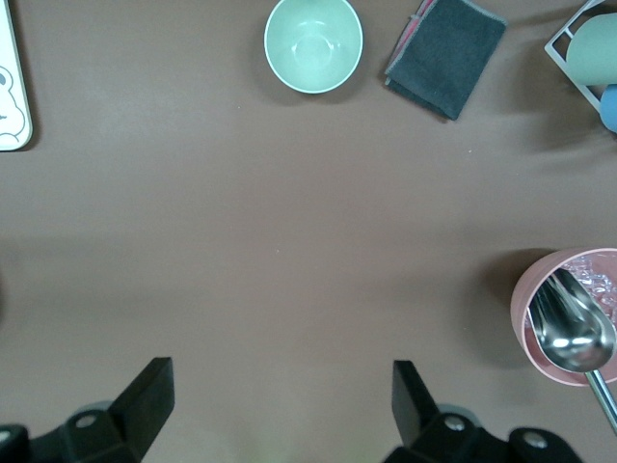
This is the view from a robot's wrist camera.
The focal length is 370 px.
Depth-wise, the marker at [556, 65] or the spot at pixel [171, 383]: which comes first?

No marker visible.

